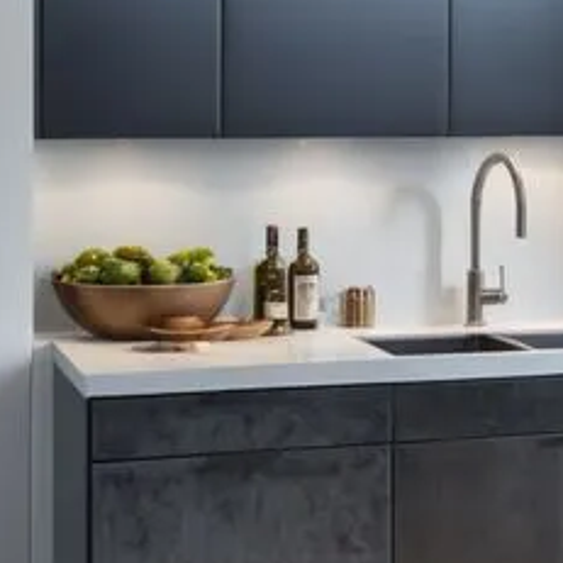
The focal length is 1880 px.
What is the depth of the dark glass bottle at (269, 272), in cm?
441.0
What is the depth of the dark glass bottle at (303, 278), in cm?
441.4
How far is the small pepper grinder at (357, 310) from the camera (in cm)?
452.3
